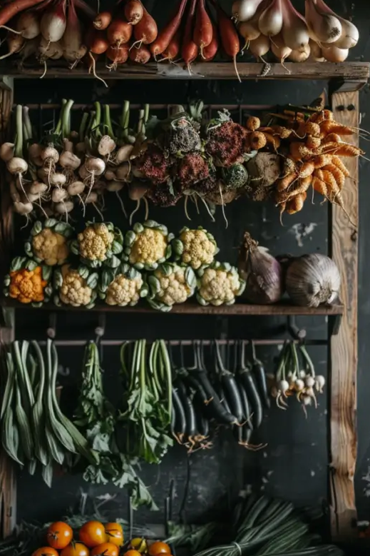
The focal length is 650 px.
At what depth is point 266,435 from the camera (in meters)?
3.30

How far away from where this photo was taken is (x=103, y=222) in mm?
2882

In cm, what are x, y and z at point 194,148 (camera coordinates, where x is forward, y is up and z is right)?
(270, 54, 4)

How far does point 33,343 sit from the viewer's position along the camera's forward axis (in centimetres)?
300

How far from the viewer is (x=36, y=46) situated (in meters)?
2.77

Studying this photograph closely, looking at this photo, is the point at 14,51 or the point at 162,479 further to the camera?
the point at 162,479

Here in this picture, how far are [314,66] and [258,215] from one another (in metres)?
0.76

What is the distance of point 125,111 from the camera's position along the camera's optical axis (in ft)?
9.40

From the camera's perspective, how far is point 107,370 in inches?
129

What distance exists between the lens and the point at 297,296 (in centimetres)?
286

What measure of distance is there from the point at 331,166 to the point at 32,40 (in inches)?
54.7

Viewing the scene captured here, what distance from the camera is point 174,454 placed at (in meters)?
3.29

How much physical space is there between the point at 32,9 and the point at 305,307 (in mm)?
1739

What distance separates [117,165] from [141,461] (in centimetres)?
149

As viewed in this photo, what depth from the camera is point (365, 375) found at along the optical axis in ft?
10.8

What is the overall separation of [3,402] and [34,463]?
317 millimetres

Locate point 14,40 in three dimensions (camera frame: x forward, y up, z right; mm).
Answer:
(2734, 1006, -722)

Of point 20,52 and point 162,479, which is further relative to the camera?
point 162,479

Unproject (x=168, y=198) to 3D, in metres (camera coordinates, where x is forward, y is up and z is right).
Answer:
(2.79, 0.34, -0.07)

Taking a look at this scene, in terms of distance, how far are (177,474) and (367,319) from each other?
1.23m
